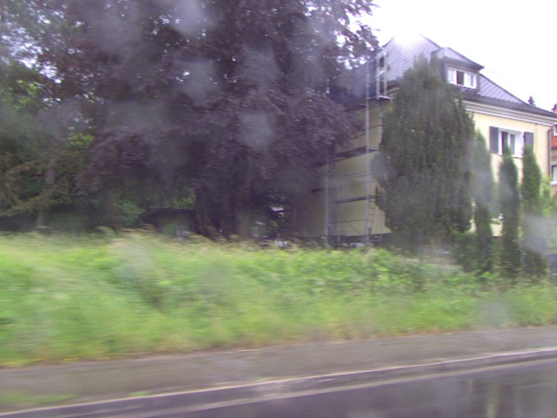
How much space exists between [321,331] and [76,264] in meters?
4.41

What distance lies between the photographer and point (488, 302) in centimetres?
1069

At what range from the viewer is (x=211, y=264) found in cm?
1001

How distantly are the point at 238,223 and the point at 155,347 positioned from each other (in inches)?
708

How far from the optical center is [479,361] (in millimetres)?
7245

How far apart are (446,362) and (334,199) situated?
19.2 metres

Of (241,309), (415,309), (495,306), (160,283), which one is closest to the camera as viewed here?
(241,309)

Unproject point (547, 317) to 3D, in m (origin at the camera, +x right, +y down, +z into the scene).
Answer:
(5.75, 2.22, 11.38)

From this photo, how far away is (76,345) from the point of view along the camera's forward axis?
6587 mm

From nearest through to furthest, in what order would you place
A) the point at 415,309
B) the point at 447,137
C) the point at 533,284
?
1. the point at 415,309
2. the point at 533,284
3. the point at 447,137

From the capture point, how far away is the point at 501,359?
751 cm

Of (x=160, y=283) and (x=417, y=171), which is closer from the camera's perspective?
(x=160, y=283)

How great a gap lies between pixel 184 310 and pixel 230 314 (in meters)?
1.22

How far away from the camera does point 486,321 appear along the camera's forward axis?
10.4m

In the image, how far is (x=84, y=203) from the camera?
146 ft

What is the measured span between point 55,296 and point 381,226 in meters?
18.5

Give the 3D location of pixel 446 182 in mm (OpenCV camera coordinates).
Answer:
(6218, -925, 20012)

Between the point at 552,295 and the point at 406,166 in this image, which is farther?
the point at 406,166

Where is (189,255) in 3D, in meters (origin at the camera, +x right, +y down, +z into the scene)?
(-1.84, 0.93, 10.91)

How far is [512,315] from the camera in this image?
10.9 metres

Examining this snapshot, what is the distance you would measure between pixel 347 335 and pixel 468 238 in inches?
459

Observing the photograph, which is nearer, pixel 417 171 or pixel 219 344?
pixel 219 344

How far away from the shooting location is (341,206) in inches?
1049
